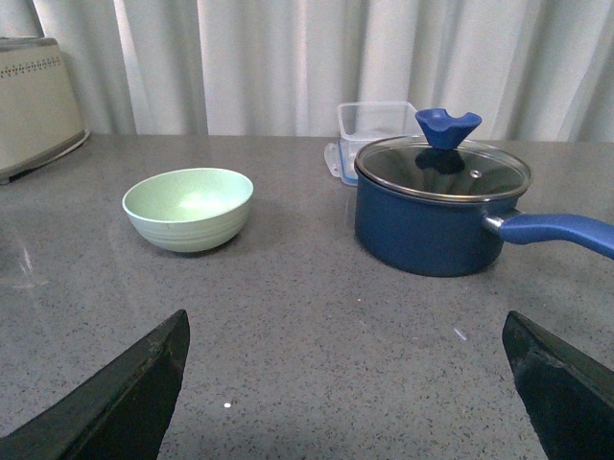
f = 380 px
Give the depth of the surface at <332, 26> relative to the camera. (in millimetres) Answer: ~653 mm.
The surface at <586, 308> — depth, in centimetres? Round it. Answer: ~33 cm.
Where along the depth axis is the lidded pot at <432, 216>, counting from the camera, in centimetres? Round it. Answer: ~33 cm.
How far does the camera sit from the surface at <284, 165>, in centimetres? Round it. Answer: ~63 cm.
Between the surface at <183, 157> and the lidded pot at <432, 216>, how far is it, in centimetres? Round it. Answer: ~47 cm.
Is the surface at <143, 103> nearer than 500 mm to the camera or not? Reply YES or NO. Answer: NO.
